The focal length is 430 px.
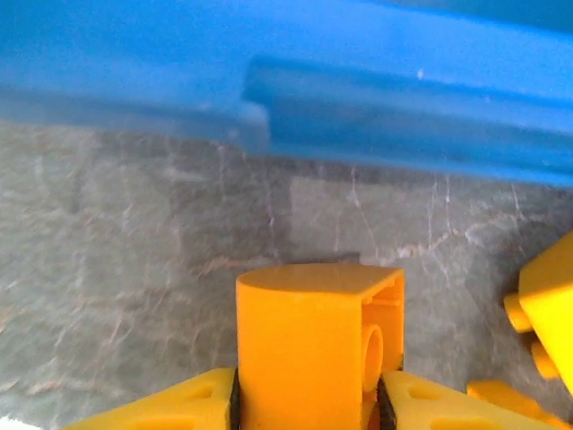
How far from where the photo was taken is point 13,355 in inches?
3.87

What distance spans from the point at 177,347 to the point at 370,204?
0.059m

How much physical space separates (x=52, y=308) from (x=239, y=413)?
51 mm

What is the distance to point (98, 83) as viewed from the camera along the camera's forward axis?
0.158ft

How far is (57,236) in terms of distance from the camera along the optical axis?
0.325ft

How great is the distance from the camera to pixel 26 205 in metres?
0.098

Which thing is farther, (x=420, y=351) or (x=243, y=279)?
(x=420, y=351)

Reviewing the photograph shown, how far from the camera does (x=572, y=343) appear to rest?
9.8 centimetres

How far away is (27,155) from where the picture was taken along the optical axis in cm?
9.8

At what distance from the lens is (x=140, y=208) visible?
0.101m

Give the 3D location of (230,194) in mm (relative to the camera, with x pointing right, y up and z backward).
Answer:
(-13, 5, -104)

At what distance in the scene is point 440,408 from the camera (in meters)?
0.070

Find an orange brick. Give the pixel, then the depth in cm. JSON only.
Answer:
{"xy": [310, 344], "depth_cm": 7.1}

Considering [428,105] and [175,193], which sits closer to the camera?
[428,105]

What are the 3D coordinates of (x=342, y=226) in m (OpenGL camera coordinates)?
(0.014, -0.003, -0.108)

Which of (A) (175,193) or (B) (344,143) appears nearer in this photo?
(B) (344,143)

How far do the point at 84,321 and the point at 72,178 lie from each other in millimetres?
33

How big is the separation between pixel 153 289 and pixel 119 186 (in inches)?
1.00
